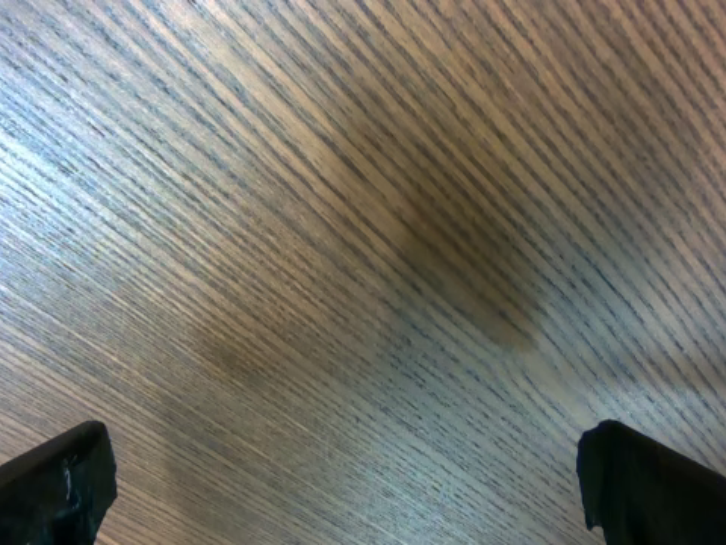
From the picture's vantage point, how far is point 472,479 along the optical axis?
0.131 meters

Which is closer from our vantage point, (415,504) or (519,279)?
(519,279)

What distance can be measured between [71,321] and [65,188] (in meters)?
0.033

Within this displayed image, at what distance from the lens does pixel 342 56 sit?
0.290 ft

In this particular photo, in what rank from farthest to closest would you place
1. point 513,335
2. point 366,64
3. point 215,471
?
point 215,471
point 513,335
point 366,64

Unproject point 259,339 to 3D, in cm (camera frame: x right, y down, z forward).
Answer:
(-2.4, 1.6, 11.4)

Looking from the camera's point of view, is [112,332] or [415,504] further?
[415,504]

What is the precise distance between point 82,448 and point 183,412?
0.040 m

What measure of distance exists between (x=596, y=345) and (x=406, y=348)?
0.044 meters

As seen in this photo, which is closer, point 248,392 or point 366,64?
point 366,64

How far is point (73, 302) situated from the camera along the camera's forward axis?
0.364ft

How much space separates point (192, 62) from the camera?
0.089 meters

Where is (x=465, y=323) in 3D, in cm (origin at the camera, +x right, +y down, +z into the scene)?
(2.3, 1.1, 11.1)

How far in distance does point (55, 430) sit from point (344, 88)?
115mm

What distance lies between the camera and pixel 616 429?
88 millimetres

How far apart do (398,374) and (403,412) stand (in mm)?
12

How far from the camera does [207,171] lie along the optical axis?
97mm

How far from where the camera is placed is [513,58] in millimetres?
88

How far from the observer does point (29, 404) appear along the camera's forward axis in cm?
12.4

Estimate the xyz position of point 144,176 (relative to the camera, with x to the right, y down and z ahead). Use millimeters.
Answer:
(-44, -19, 98)

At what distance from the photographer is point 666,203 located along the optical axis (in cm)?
9.9

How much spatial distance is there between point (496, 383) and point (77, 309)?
9.9cm

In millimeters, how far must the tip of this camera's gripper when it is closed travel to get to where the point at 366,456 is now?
36

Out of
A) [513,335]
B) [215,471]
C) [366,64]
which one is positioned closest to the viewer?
[366,64]

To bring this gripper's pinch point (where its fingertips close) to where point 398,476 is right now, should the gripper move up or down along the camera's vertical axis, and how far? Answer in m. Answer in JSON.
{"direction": "down", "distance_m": 0.020}

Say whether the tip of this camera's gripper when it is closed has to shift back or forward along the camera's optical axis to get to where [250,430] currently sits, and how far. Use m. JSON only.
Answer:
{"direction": "forward", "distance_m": 0.030}

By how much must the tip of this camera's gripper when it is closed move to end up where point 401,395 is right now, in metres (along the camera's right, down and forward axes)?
(0.012, -0.004, 0.024)
